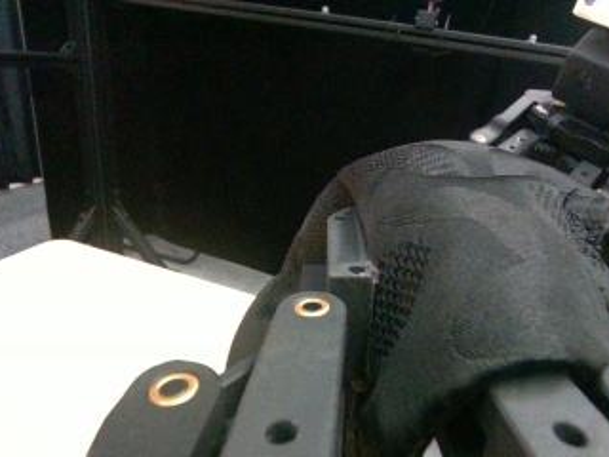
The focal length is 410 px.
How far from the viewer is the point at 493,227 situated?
71mm

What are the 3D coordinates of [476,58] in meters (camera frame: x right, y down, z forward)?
(0.435, -0.430, 1.014)

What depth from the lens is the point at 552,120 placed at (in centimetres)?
20.8

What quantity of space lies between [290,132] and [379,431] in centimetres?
127.5

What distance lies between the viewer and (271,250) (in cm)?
150.7

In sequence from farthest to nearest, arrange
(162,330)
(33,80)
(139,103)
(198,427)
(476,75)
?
(139,103) > (33,80) > (476,75) > (162,330) > (198,427)

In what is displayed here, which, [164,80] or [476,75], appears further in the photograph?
[164,80]

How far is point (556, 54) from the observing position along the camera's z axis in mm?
885

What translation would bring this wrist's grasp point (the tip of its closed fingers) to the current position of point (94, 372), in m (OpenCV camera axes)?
(-0.212, 0.127, 0.284)

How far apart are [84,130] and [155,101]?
0.793 feet

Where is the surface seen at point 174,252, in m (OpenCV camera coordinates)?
(-0.539, 0.099, 1.755)

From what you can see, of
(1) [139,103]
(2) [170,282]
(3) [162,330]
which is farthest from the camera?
(1) [139,103]

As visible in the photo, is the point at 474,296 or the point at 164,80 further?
the point at 164,80

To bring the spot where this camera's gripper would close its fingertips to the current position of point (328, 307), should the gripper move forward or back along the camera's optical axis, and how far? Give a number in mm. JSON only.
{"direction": "back", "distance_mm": 37}

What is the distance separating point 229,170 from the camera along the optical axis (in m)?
1.44

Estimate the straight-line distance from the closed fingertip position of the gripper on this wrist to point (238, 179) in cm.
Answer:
136.1

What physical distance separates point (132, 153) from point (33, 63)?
459 millimetres

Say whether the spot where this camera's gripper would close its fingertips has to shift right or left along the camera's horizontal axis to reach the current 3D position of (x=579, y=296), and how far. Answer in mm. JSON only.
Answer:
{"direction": "right", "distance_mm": 27}

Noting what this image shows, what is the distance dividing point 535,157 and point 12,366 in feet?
1.51

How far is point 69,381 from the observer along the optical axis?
15.07 inches

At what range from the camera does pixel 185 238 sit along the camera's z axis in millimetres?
1641

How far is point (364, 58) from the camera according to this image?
3.682 ft

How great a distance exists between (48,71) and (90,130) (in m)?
0.20

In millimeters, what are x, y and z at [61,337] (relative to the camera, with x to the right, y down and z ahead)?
(-247, 112, 435)

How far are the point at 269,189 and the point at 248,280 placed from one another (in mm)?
479

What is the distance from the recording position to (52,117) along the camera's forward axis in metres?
1.33

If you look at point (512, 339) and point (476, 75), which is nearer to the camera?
point (512, 339)
